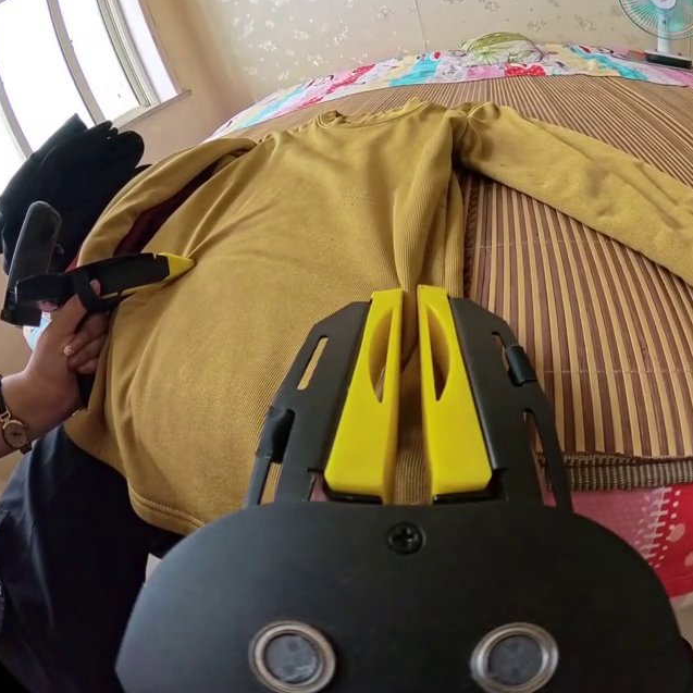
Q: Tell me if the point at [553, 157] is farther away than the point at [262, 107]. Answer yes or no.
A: no
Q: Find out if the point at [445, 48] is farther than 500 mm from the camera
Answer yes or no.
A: yes
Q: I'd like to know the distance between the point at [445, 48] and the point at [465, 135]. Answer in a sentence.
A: The actual distance between the point at [445, 48] and the point at [465, 135] is close to 1457 mm.
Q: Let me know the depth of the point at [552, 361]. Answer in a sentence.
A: As far as I can tell, the point at [552, 361] is 122 mm from the camera.
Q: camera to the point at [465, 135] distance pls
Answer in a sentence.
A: The point at [465, 135] lies at roughly 223 mm from the camera.
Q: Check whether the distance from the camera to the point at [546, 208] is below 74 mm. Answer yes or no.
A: no
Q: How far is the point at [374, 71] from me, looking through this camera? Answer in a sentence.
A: In this image, the depth of the point at [374, 71] is roughly 979 mm.
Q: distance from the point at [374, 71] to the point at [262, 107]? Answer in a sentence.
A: The straight-line distance between the point at [374, 71] and the point at [262, 107] is 556 mm.
